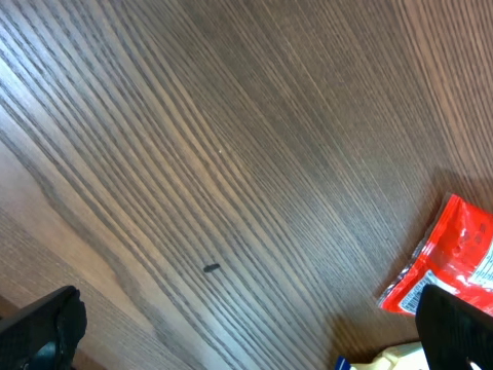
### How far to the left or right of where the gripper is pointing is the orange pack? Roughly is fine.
164 millimeters right

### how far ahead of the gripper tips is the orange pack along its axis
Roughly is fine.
121 millimeters

